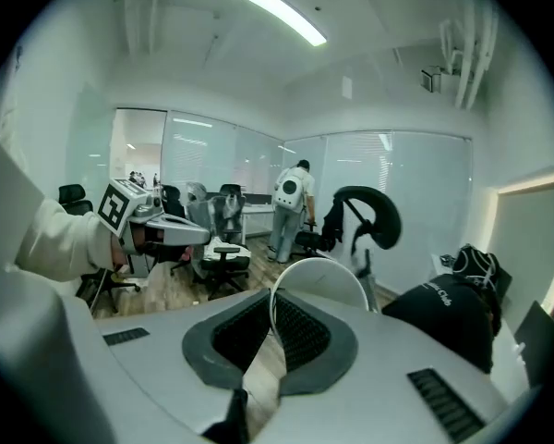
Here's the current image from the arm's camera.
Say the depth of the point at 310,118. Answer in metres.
2.514 metres
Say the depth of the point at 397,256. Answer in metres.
1.592 metres
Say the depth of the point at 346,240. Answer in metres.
2.193 metres
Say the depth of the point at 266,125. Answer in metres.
2.675 metres
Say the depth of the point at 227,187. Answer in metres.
1.880 metres
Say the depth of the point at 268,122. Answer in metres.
2.680 metres
